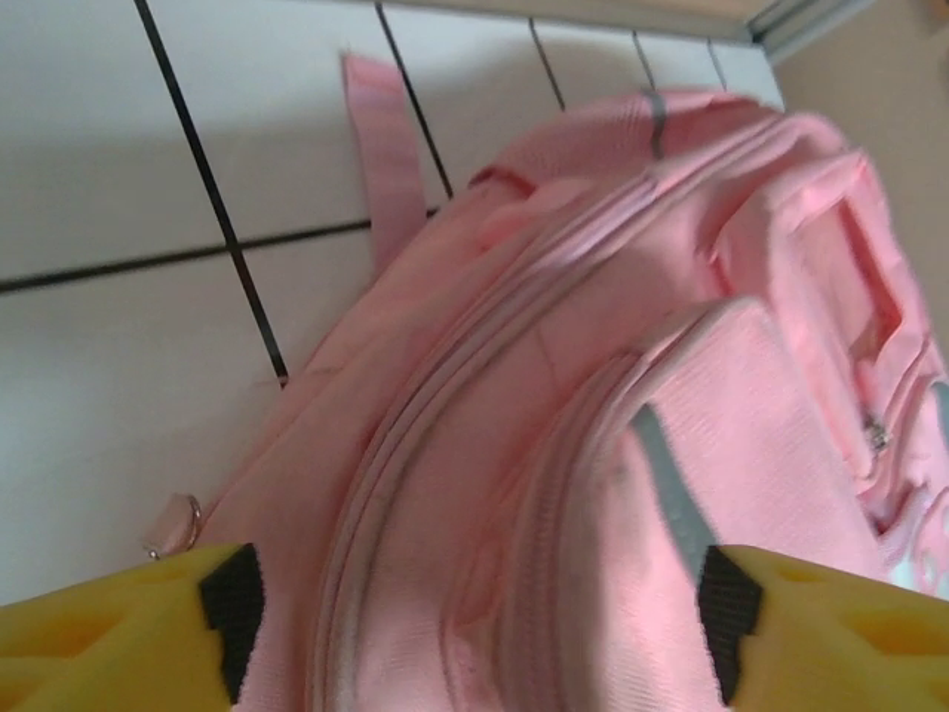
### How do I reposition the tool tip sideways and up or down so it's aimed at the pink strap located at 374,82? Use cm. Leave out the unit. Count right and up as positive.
[-4.4, +6.8]

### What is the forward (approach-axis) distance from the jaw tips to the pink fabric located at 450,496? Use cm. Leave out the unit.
2.9

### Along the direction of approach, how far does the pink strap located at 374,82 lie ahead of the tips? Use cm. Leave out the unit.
20.5

